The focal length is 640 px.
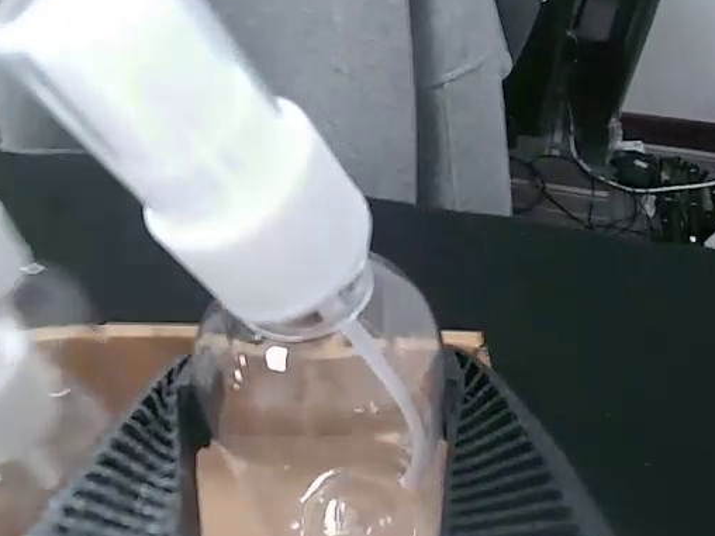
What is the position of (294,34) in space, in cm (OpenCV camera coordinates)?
(-4.9, -18.2, 50.2)

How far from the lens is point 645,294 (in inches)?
11.21

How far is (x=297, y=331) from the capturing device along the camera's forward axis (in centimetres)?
9.5

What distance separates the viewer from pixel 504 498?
9.2cm

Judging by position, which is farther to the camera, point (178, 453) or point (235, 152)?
point (178, 453)

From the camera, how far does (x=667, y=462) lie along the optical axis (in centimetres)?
22.9

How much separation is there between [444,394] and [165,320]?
199 millimetres

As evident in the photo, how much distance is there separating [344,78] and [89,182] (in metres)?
0.225

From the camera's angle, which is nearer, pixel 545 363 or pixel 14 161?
pixel 545 363

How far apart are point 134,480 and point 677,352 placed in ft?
0.767

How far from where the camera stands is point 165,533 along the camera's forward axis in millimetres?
88

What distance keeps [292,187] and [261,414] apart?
0.046 meters

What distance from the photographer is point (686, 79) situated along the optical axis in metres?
1.282

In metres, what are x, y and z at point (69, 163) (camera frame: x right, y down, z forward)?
(-0.170, -0.062, 0.377)

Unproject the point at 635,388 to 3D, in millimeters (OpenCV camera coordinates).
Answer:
(108, 47, 251)

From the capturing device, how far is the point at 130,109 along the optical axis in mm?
63

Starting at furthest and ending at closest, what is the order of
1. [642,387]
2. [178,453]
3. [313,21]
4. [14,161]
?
[313,21]
[14,161]
[642,387]
[178,453]

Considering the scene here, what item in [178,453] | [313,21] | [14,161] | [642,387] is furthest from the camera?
[313,21]

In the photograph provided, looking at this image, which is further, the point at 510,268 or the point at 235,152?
the point at 510,268

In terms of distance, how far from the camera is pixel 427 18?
0.499m

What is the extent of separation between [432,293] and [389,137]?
0.797ft

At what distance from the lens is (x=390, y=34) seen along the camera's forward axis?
49.4 cm

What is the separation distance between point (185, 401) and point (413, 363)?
42mm
